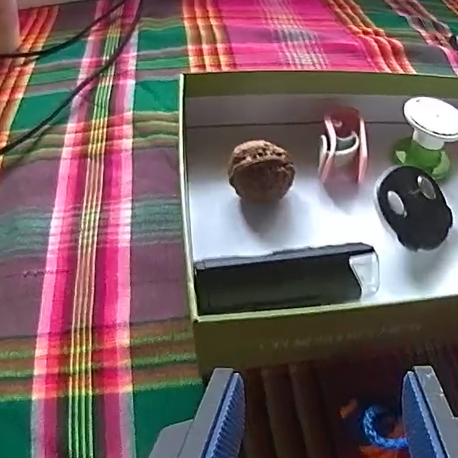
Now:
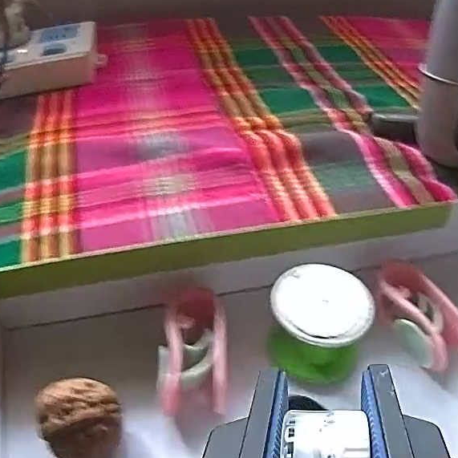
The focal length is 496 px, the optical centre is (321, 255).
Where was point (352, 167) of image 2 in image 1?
[441, 67]
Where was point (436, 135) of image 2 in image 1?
out of view
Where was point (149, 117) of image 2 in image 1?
[280, 17]
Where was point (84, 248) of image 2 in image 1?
hidden
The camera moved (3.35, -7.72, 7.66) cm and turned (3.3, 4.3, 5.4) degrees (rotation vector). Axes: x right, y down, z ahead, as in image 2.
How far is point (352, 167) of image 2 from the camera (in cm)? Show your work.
Same point in image 1: (441, 67)
Lens distortion: too large to triangulate
Depth ≈ 29.0 cm
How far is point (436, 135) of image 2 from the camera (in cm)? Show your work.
Same point in image 1: out of view, so can't triangulate
Depth ≈ 28.2 cm
